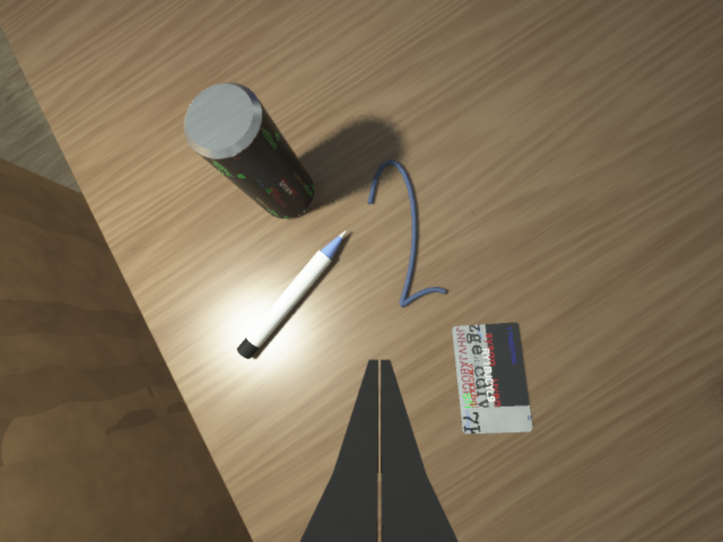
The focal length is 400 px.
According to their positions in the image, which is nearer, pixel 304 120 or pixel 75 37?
pixel 304 120

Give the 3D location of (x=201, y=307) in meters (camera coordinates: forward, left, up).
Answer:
(0.373, 0.150, -0.034)

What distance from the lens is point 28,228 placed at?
706 millimetres

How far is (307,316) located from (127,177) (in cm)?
24.4

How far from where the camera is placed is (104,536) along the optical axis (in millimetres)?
501

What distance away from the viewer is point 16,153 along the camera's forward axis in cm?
149.7

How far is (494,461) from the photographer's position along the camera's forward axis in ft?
1.03

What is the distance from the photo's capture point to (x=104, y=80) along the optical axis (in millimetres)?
436

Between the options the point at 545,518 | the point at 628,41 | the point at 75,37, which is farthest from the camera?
the point at 75,37

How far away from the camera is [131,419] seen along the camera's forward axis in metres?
0.66

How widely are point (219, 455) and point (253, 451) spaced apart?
0.103 ft

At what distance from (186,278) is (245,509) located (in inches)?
8.33

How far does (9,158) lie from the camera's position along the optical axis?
1497 millimetres

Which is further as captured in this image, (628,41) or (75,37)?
(75,37)

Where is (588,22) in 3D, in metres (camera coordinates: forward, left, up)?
(0.365, -0.209, 0.229)

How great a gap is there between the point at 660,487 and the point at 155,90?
0.58 m

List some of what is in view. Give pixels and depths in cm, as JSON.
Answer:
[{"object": "marker", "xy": [288, 299], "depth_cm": 34.6}, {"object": "card", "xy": [491, 378], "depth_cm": 32.3}, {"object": "can", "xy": [247, 148], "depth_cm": 24.9}]

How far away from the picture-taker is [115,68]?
1.432ft
